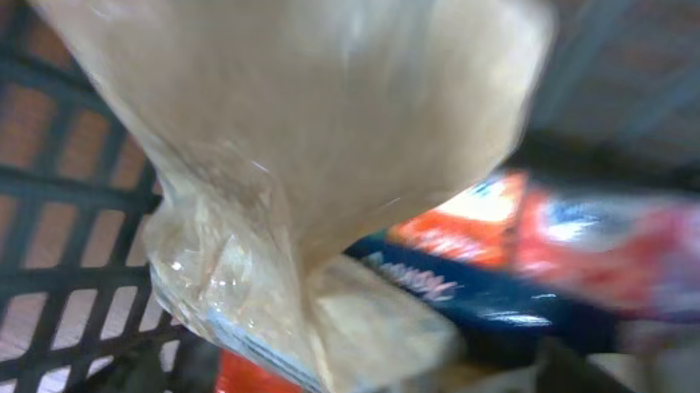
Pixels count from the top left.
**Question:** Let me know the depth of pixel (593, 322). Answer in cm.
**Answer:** 17.0 cm

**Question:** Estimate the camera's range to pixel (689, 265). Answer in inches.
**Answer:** 6.4 in

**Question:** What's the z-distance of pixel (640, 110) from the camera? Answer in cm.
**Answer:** 17.2 cm

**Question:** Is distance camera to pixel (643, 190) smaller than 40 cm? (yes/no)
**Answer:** Yes

